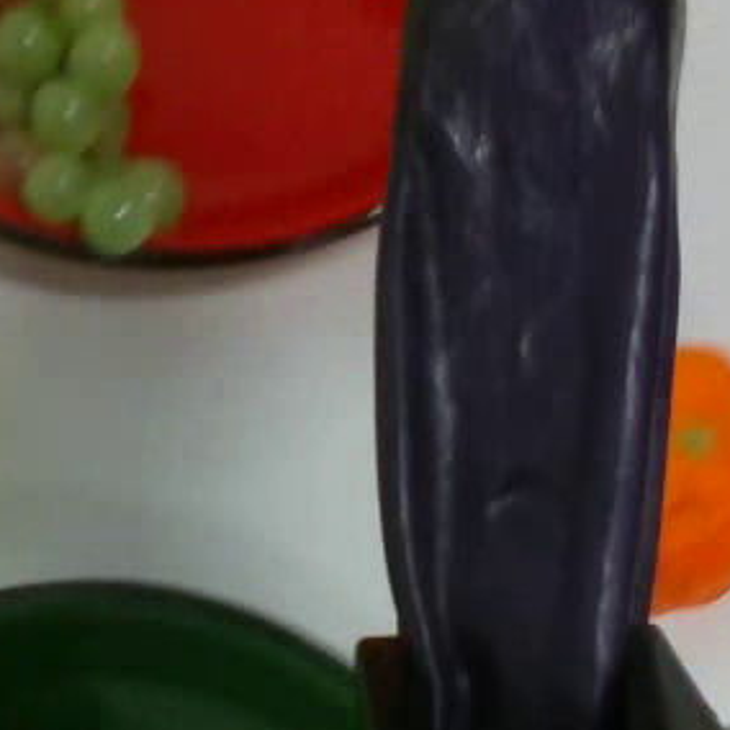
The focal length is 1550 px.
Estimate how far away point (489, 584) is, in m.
0.184
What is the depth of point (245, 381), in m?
0.415
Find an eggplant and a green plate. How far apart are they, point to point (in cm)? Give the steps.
Eggplant: pixel (530, 260), depth ≈ 17.8 cm
Green plate: pixel (119, 697), depth ≈ 38.3 cm
Offset in the image plane ≈ 9.7 cm
Depth offset = 38.3 − 17.8 = 20.5 cm
Straight-line distance = √(offset in the image plane² + depth offset²) = √(9.7² + 20.5²) = 22.7 cm
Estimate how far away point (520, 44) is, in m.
0.174
